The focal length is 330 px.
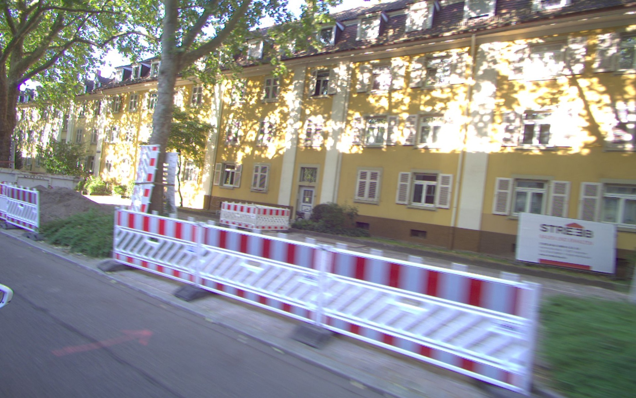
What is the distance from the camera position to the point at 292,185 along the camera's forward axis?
802 inches

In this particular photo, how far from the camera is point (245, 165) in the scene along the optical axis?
22705mm

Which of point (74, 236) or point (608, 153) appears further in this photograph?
point (608, 153)

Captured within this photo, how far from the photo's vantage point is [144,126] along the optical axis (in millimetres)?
29313

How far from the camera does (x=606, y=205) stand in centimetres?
1310

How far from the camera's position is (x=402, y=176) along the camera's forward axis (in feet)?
55.4

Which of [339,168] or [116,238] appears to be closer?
[116,238]

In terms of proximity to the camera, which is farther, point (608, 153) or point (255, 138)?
point (255, 138)

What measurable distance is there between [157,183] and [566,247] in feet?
46.1

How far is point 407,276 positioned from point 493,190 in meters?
8.72

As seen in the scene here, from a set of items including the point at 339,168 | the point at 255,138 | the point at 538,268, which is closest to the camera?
the point at 538,268

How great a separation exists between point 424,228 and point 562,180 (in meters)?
5.90

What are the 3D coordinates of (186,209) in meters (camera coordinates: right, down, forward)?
(-9.26, 0.09, 22.79)

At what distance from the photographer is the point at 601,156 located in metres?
12.9

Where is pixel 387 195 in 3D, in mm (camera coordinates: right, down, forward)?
(3596, -645, 17299)

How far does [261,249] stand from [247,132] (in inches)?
778

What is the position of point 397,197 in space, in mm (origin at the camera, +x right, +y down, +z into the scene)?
(4044, -523, 16954)

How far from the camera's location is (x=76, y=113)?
123 ft

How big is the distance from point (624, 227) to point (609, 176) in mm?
1940

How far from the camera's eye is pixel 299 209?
20.2 m

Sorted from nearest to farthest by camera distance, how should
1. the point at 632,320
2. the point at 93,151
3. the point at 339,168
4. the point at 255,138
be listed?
the point at 632,320 < the point at 339,168 < the point at 255,138 < the point at 93,151

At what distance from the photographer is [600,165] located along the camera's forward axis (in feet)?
42.4

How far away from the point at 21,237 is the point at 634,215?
19.9m
